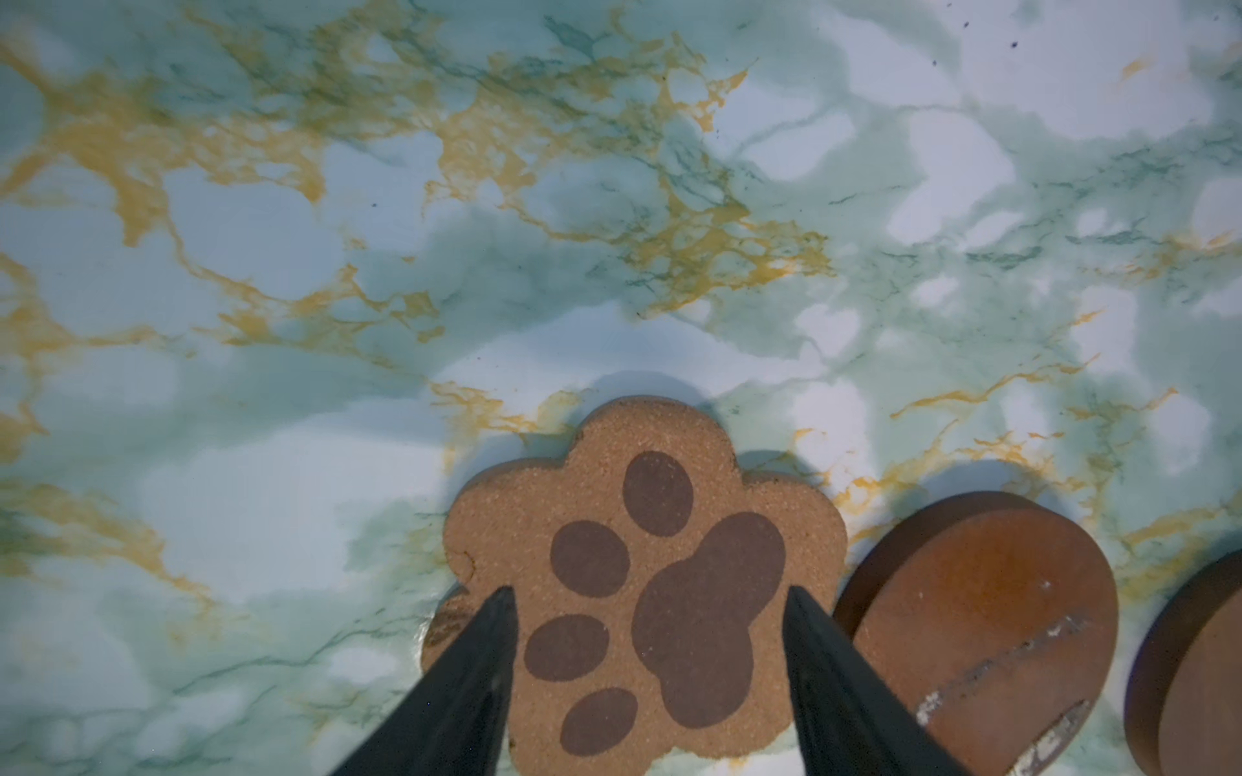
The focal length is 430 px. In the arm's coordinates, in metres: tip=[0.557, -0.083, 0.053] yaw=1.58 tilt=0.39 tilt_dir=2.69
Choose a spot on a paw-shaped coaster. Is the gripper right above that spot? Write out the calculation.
Paw-shaped coaster: pixel (649, 551)
Spot straight below the gripper: (623, 534)
Gap right in the image ≈ 0.008 m
Gap up in the image ≈ -0.005 m
Image right, in the arm's axes = (cos(yaw), sin(yaw)) = (cos(1.58), sin(1.58)) = (-0.009, 1.000)
Image up, in the arm's axes = (-sin(yaw), cos(yaw)) = (-1.000, -0.009)
Move = gap right · image right + gap up · image up = 0.008 · (-0.009, 1.000) + (-0.005) · (-1.000, -0.009) = (0.005, 0.008) m
Target = tip + move = (0.557, -0.083) + (0.005, 0.008) = (0.562, -0.075) m
Length of the move = √(0.005² + 0.008²) = 0.009 m
Lined up (within 0.02 m)? 0.009 < 0.02, so yes
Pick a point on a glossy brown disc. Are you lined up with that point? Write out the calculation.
Glossy brown disc: pixel (1166, 704)
Spot straight below the gripper: (623, 534)
Gap right in the image ≈ 0.208 m
Gap up in the image ≈ -0.084 m
Image right, in the arm's axes = (cos(yaw), sin(yaw)) = (cos(1.58), sin(1.58)) = (-0.009, 1.000)
Image up, in the arm's axes = (-sin(yaw), cos(yaw)) = (-1.000, -0.009)
Move = gap right · image right + gap up · image up = 0.208 · (-0.009, 1.000) + (-0.084) · (-1.000, -0.009) = (0.082, 0.209) m
Target = tip + move = (0.557, -0.083) + (0.082, 0.209) = (0.639, 0.126) m
Length of the move = √(0.082² + 0.209²) = 0.225 m
Lined up (within 0.02 m)? 0.225 ≥ 0.02, so no
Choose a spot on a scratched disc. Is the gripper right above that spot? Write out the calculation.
Scratched disc: pixel (977, 610)
Spot straight below the gripper: (623, 534)
Gap right in the image ≈ 0.117 m
Gap up in the image ≈ -0.034 m
Image right, in the arm's axes = (cos(yaw), sin(yaw)) = (cos(1.58), sin(1.58)) = (-0.009, 1.000)
Image up, in the arm's axes = (-sin(yaw), cos(yaw)) = (-1.000, -0.009)
Move = gap right · image right + gap up · image up = 0.117 · (-0.009, 1.000) + (-0.034) · (-1.000, -0.009) = (0.033, 0.117) m
Target = tip + move = (0.557, -0.083) + (0.033, 0.117) = (0.590, 0.034) m
Length of the move = √(0.033² + 0.117²) = 0.122 m
Lined up (within 0.02 m)? 0.122 ≥ 0.02, so no
